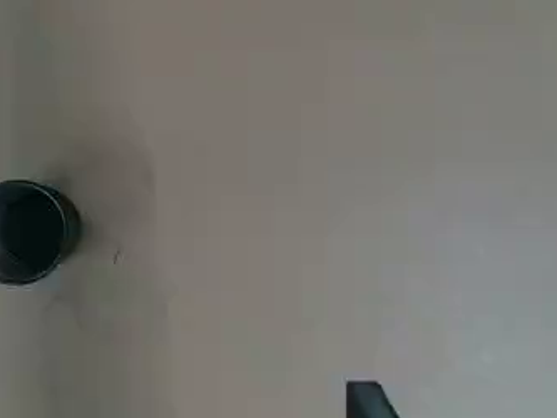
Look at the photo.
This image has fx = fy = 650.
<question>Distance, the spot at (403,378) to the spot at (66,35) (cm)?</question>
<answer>About 48.7 cm.</answer>
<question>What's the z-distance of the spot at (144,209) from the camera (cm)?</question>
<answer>About 64.4 cm.</answer>
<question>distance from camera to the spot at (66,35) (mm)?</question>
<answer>About 631 mm.</answer>
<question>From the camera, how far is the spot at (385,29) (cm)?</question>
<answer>About 67.9 cm.</answer>
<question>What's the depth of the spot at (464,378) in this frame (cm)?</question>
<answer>About 69.1 cm.</answer>
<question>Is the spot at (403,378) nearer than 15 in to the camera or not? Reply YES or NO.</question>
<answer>NO.</answer>
